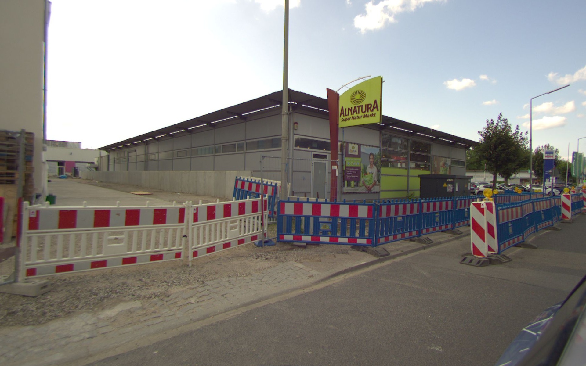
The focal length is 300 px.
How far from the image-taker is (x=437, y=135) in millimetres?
23734

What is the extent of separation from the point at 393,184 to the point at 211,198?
12.7 m

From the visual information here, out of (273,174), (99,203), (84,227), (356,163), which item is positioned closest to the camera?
(84,227)

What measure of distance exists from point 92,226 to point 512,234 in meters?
8.30

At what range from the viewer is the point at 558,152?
39994 millimetres

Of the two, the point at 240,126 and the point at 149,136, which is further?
the point at 149,136

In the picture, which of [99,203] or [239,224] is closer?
[239,224]

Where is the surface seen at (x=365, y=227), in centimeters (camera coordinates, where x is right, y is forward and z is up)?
(247, 975, -148)

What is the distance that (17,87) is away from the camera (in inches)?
330

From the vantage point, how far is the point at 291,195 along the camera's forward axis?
398 inches

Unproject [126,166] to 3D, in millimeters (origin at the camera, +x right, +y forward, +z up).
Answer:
(-19774, 36856, 1569)

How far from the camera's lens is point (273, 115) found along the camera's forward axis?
49.9ft

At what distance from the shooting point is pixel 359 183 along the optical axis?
17.5m

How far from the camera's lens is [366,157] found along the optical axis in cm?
1804

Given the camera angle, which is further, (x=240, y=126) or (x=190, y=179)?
(x=240, y=126)

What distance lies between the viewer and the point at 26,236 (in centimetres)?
386

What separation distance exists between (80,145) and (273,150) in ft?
234

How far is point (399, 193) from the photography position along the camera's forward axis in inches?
822

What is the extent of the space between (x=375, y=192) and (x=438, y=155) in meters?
9.40

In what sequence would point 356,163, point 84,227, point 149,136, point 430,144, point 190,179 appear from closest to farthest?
point 84,227 < point 190,179 < point 356,163 < point 430,144 < point 149,136

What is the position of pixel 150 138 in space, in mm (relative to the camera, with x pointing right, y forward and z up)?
(-13456, 29380, 3810)

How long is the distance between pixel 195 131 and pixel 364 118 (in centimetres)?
1429

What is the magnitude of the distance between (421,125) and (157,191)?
1702 cm
